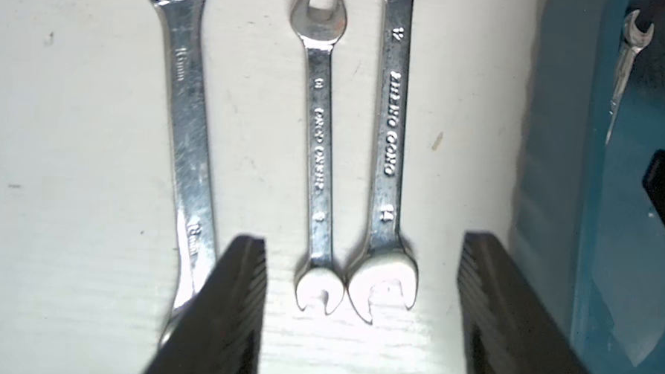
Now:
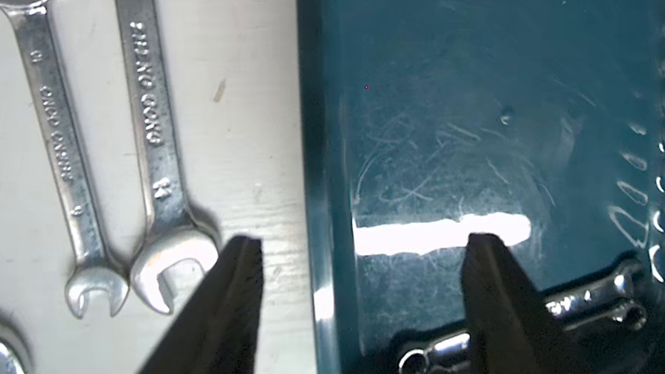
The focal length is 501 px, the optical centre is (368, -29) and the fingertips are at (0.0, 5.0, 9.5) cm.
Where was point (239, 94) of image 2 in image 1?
[450, 146]
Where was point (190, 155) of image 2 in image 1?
[406, 190]
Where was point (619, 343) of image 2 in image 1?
out of view
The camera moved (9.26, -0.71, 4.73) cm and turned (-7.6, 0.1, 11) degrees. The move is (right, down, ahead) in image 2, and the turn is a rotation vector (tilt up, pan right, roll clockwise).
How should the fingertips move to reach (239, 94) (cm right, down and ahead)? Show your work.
Match in image 1: (450, 146)
Lens distortion: small
With the camera's turn undone = (450, 146) rotated by (7.6, -0.1, -11) degrees = (471, 57)
Disparity in x = 471 − 239 = 232 px
Pixels from centre = 471 − 368 = 103 px
Depth = (focal length × move right − pixels from centre × move ahead) / disparity = (501 × 9.26 − 103 × 4.73) / 232 = (4639.26 − 487.19) / 232 = 4152.07 / 232 = 17.9 cm
Right of the camera ≈ -4.6 cm
Down from the camera ≈ 4.1 cm
Offset = (right, down, depth) − fingertips = (-4.6, 4.1, 17.9) − (0.0, 5.0, 9.5) = (-4.6, -0.9, 8.4) cm
Would closing now pinch that exact spot? no
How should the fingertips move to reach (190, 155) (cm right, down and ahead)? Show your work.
Match in image 1: (406, 190)
Lens distortion: small
With the camera's turn undone = (406, 190) rotated by (7.6, -0.1, -11) degrees = (436, 105)
Disparity in x = 436 − 190 = 246 px
Pixels from centre = 436 − 368 = 68 px
Depth = (focal length × move right − pixels from centre × move ahead) / disparity = (501 × 9.26 − 68 × 4.73) / 246 = (4639.26 − 321.64) / 246 = 4317.62 / 246 = 17.6 cm
Right of the camera ≈ -6.3 cm
Down from the camera ≈ 6.1 cm
Offset = (right, down, depth) − fingertips = (-6.3, 6.1, 17.6) − (0.0, 5.0, 9.5) = (-6.3, 1.1, 8.1) cm
Would closing now pinch that exact spot? no
